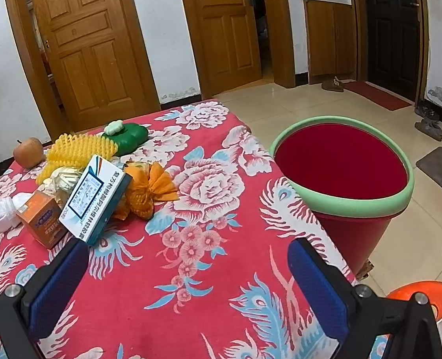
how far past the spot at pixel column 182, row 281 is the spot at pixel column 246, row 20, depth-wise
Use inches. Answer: About 74.3 inches.
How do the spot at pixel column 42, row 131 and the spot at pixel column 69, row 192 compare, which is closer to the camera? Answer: The spot at pixel column 69, row 192.
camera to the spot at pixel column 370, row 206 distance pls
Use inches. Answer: About 9.4 inches.
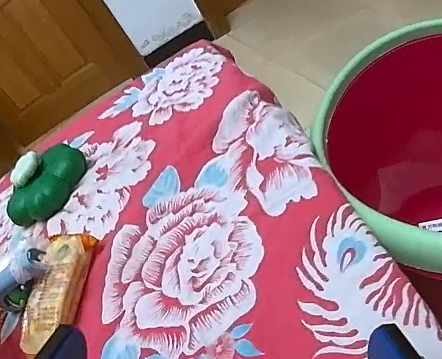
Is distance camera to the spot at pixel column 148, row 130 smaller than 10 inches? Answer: No.
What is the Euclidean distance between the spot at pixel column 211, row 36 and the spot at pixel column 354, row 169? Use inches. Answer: About 68.4 inches.
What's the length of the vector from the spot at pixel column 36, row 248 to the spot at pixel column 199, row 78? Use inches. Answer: About 8.9 inches.
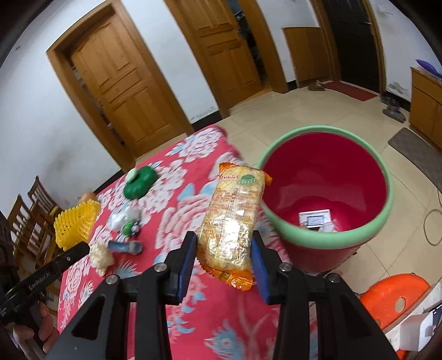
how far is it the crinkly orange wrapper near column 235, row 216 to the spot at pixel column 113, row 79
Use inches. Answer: About 86.0 inches.
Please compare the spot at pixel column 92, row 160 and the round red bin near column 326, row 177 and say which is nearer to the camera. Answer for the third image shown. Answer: The round red bin near column 326, row 177.
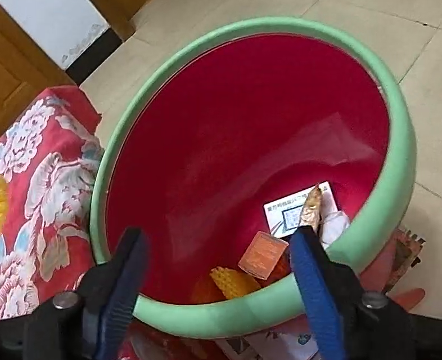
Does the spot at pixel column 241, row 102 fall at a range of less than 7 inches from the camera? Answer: No.
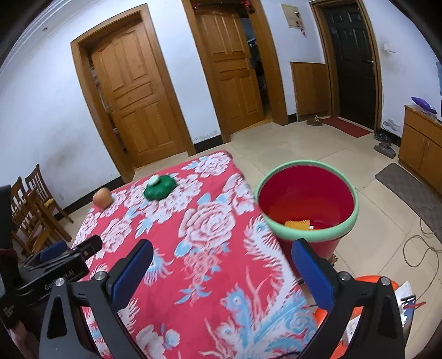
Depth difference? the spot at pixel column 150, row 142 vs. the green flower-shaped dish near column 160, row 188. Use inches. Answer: About 62.9 inches.
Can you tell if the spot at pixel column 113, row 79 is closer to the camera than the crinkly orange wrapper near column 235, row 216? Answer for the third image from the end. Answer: No.
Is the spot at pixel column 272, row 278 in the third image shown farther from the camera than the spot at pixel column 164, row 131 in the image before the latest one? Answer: No.
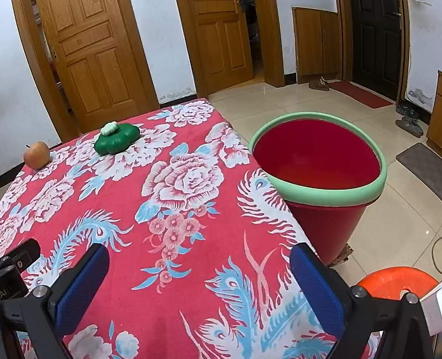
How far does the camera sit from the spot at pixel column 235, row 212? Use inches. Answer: About 9.3 inches.
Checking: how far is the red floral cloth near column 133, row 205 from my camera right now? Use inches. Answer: About 10.4 inches.
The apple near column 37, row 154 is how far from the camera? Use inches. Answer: About 14.7 inches.
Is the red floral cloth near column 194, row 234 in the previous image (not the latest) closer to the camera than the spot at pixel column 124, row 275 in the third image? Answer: No.
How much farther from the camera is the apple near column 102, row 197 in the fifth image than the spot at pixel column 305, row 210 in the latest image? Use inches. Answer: 7.0 inches.
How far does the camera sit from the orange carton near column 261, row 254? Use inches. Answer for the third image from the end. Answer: About 15.3 inches.
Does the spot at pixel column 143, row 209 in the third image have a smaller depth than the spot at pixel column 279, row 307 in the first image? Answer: No.
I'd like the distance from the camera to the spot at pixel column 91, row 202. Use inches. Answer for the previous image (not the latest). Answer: About 71.4 inches.
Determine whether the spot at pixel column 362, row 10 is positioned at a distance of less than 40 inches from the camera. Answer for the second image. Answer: No.
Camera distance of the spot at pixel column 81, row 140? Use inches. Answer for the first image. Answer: About 10.6 inches.
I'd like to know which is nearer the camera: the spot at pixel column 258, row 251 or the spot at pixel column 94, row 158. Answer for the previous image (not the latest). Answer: The spot at pixel column 258, row 251.
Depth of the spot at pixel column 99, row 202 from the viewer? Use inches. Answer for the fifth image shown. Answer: About 17.6 inches.
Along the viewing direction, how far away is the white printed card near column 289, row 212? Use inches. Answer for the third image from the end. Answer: About 16.9 inches.
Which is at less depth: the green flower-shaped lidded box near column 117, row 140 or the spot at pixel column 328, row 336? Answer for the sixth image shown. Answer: The spot at pixel column 328, row 336.
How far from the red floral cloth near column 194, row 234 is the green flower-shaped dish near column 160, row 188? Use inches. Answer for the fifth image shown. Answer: About 7.2 inches.
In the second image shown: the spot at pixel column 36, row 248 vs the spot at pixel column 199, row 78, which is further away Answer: The spot at pixel column 199, row 78.
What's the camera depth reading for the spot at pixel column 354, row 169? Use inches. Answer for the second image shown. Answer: About 12.6 inches.
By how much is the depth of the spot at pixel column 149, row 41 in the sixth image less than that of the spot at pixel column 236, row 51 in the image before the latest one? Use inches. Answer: 9.0 inches.
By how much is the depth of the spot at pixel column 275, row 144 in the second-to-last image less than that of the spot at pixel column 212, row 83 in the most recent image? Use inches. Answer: 18.5 inches.
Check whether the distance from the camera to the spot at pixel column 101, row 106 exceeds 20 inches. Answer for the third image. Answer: Yes.
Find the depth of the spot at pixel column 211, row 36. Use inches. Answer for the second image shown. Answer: About 74.5 inches.
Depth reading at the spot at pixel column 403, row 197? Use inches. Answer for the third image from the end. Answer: About 6.1 inches.
